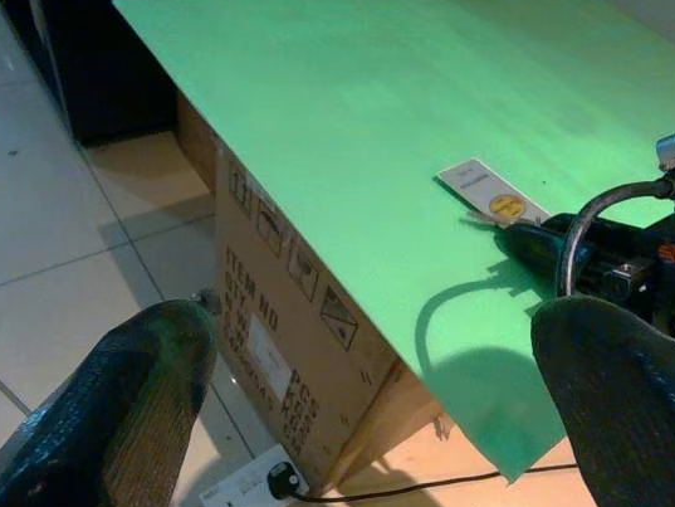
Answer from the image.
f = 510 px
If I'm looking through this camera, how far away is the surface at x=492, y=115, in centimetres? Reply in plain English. The z-distance from the camera to the surface at x=492, y=115 is 43.1 cm.
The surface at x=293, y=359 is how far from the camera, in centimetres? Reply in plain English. In this image, the depth of the surface at x=293, y=359 is roughly 60.5 cm.
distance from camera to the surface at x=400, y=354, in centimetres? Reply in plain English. The surface at x=400, y=354 appears at a camera distance of 25.7 cm.
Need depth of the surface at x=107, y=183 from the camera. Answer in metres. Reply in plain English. The estimated depth of the surface at x=107, y=183 from the camera is 0.973 m.
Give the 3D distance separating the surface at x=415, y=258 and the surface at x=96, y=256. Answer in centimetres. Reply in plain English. In the real scene, the surface at x=415, y=258 and the surface at x=96, y=256 are separated by 73.6 cm, point to point.
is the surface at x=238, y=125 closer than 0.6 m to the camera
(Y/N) Y
